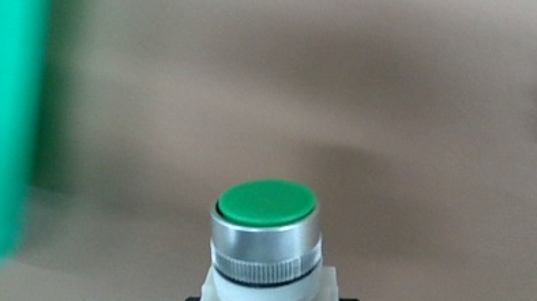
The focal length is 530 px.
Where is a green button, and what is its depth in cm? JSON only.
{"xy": [267, 203], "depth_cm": 13.2}
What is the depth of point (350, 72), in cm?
20.6
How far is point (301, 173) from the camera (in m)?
0.223
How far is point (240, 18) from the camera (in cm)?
20.1
